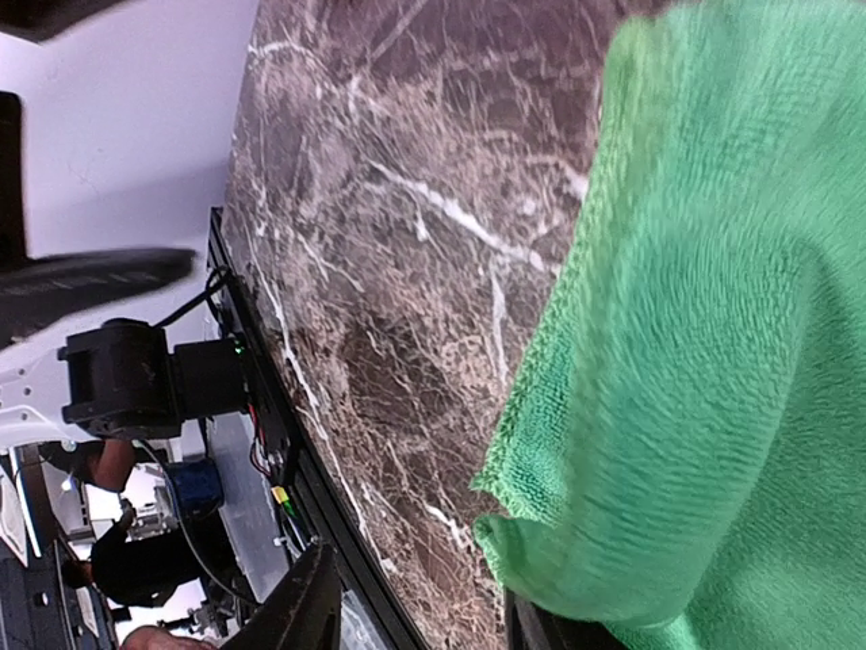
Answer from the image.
the green towel at (x=720, y=203) offset from fingertips ... 6 centimeters to the right, 8 centimeters up, 2 centimeters forward
